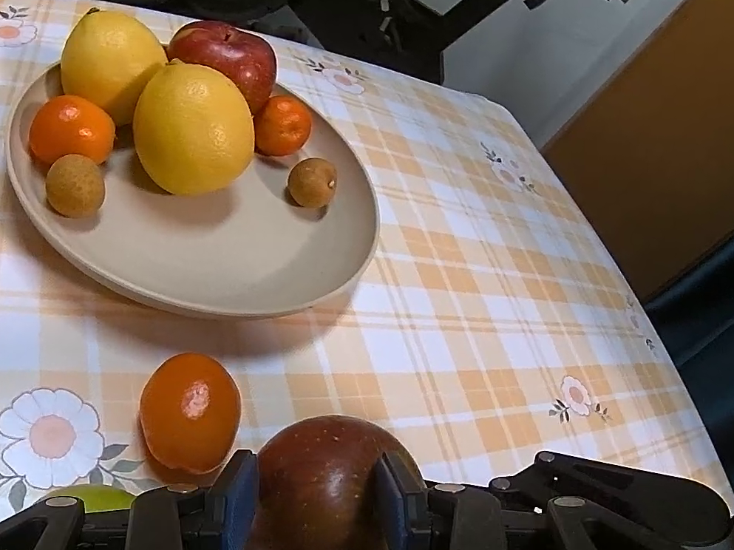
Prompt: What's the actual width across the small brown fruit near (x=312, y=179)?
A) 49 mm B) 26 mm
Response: B)

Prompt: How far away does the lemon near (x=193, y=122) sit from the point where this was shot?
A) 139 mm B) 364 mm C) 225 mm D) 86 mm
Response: C)

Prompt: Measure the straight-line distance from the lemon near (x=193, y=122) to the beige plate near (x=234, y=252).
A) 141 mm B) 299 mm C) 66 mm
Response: C)

